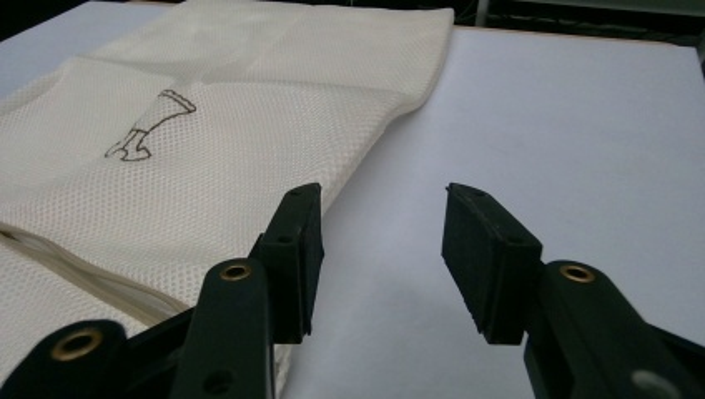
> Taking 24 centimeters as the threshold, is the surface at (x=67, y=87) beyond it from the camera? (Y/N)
Y.
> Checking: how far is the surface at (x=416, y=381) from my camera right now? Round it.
About 16 centimeters.
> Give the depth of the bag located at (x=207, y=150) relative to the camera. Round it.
About 27 centimeters.
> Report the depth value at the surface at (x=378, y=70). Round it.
About 32 centimeters.
